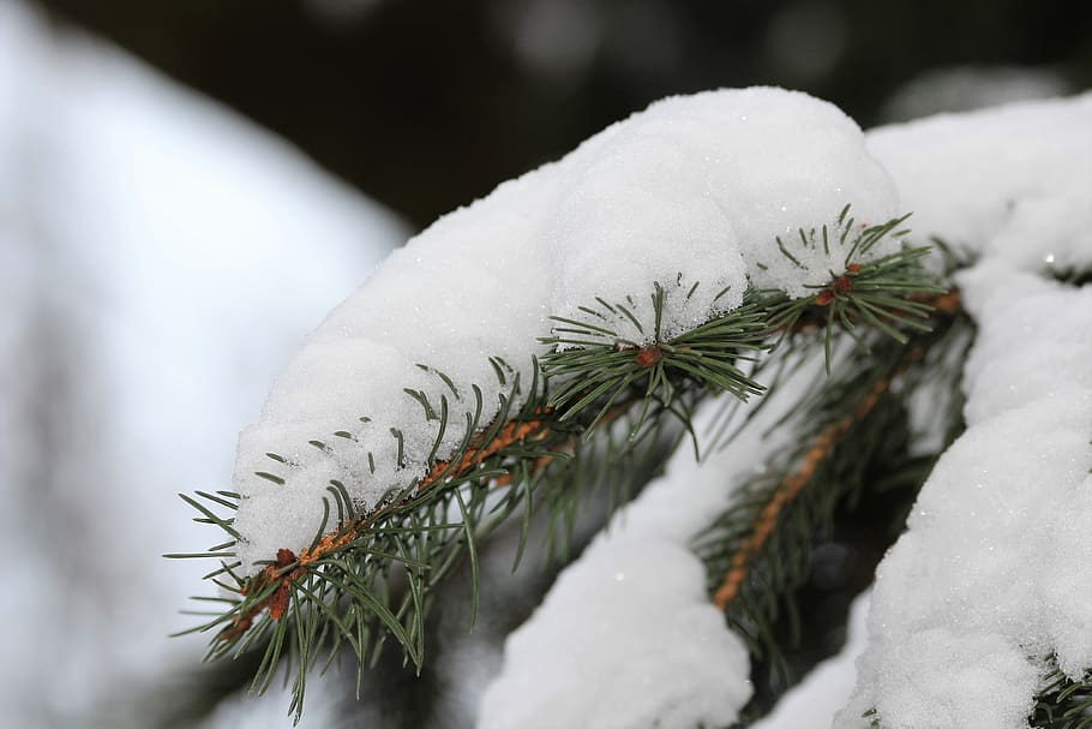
(1) Give me the depth of the pine tree branch located at (532, 458).
Solution: 33.7 centimeters.
